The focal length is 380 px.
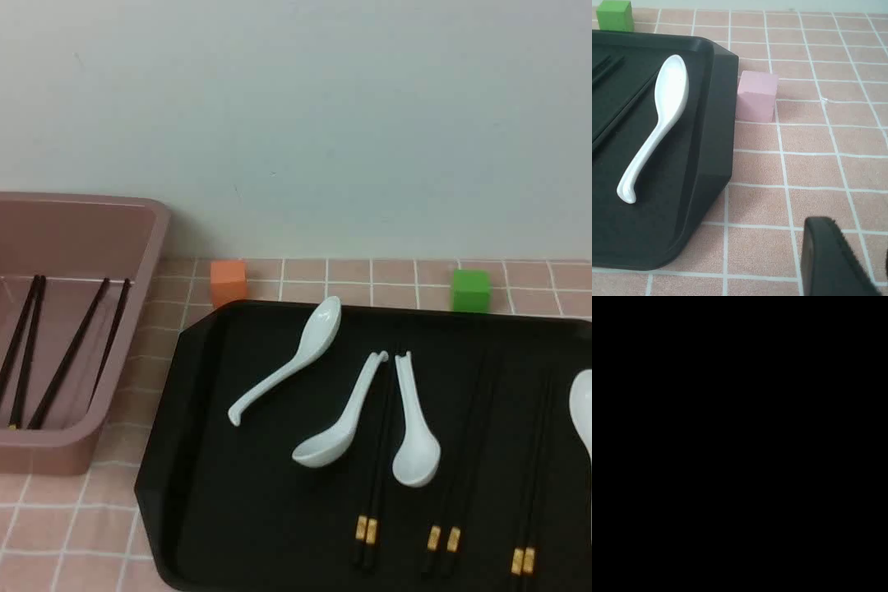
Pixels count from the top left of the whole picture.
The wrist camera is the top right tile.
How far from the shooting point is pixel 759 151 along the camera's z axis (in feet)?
1.126

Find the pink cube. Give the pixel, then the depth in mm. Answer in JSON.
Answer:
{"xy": [756, 95], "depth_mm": 355}

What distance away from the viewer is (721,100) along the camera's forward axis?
34.4 cm

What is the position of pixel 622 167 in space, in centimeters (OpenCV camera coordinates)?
(-10.0, 1.7, 31.3)

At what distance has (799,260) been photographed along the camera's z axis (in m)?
0.266

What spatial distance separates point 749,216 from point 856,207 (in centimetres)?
8.6

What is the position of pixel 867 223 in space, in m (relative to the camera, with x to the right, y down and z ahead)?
(0.096, 0.058, 0.295)

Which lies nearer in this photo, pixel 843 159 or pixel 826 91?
pixel 843 159

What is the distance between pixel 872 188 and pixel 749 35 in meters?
0.274

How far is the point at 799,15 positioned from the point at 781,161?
11.90 inches

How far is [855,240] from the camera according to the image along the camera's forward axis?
0.282m

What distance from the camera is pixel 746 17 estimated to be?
21.29 inches

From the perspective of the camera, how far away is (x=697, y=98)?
0.393m

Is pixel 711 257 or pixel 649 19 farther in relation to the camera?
pixel 649 19

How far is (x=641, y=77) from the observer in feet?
1.352

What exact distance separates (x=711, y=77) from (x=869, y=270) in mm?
219

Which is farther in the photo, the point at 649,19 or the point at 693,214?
the point at 649,19

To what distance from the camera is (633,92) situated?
389mm

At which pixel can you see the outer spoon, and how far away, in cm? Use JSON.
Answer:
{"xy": [662, 118], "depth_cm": 34.0}
